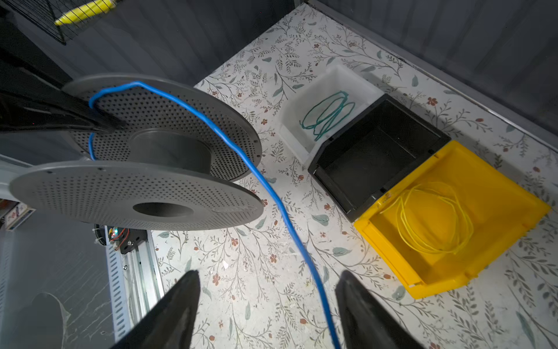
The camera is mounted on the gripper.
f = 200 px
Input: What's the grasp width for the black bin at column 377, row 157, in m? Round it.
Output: 0.12 m wide.
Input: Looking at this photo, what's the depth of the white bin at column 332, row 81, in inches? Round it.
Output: Roughly 16 in.
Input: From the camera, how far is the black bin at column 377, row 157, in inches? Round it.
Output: About 15 in from the camera.
